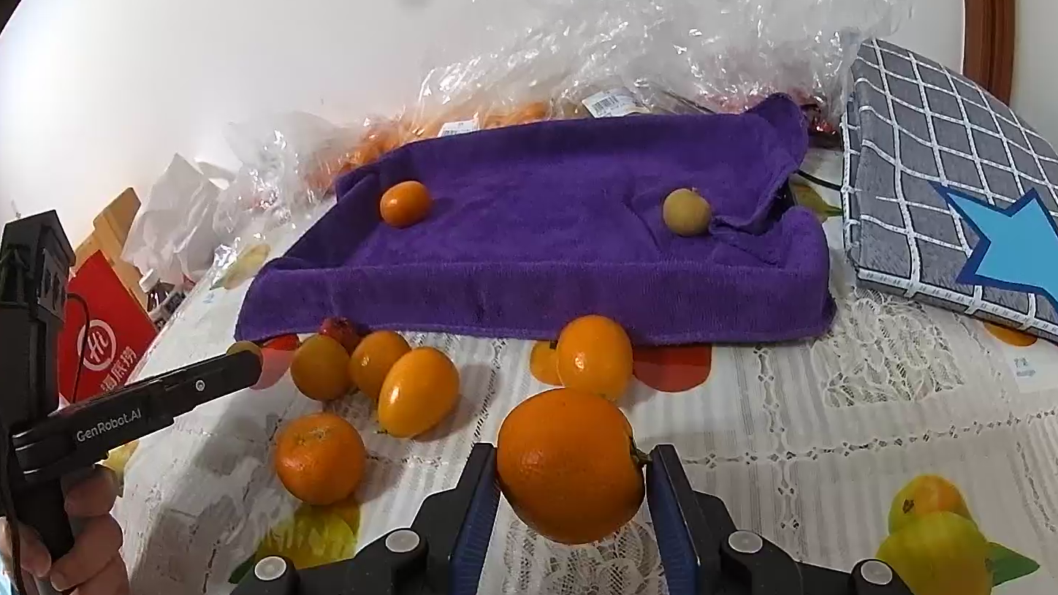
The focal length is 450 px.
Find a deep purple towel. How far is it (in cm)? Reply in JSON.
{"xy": [542, 228], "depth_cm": 28.6}
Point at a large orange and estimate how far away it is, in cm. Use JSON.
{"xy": [566, 459], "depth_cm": 9.9}
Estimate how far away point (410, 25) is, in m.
0.424
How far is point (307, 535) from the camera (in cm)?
15.7
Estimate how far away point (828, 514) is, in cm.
13.1
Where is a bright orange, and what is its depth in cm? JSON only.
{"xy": [318, 456], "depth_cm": 15.5}
